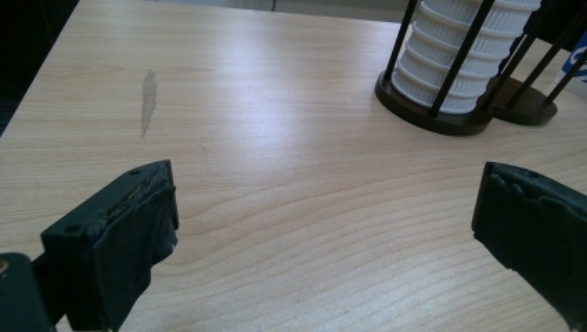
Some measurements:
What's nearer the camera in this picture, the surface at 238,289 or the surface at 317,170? The surface at 238,289, it seems.
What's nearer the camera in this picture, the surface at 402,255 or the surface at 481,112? The surface at 402,255, it seems.
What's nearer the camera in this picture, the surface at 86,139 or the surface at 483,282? The surface at 483,282, it seems.
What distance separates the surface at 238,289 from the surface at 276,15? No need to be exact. Just about 40 cm.
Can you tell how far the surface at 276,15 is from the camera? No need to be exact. Approximately 42 cm.
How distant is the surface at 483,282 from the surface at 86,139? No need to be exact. roughly 23 cm
